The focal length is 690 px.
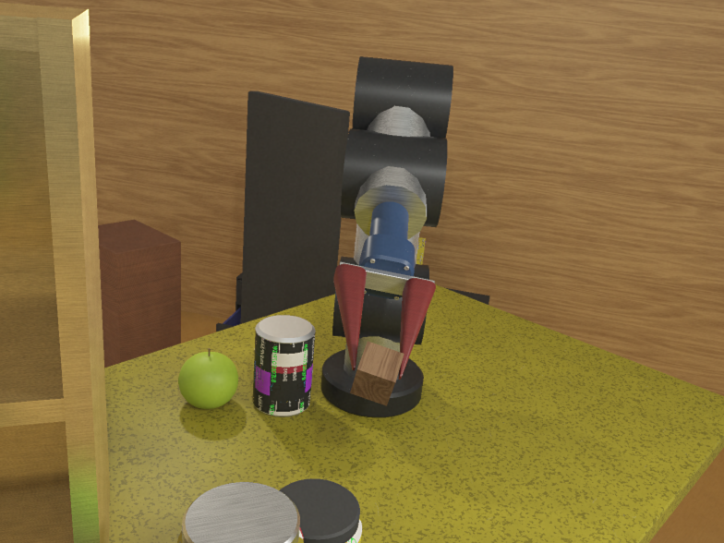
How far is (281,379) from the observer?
839mm

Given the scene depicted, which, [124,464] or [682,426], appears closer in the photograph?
[124,464]

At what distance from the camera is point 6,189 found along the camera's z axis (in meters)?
0.580

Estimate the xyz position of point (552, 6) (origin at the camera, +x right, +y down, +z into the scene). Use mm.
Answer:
(684, -950, 2479)

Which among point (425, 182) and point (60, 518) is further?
point (425, 182)

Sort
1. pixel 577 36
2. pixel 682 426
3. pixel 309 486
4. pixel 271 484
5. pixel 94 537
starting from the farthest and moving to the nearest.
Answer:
pixel 577 36 → pixel 682 426 → pixel 271 484 → pixel 309 486 → pixel 94 537

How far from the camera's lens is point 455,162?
2.742 m

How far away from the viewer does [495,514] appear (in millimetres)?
727

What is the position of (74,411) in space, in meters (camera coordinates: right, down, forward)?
(-0.181, 0.088, 0.434)

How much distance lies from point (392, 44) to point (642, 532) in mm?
2253

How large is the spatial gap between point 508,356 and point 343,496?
55.5 cm

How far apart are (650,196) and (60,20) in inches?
101.37

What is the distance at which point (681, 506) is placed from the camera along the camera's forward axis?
2.232 meters

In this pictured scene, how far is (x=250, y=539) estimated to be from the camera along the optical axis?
45.1 centimetres

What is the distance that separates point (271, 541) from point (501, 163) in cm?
240.4

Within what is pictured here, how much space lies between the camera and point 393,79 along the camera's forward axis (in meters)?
0.811

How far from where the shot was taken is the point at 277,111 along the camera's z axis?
5.981ft
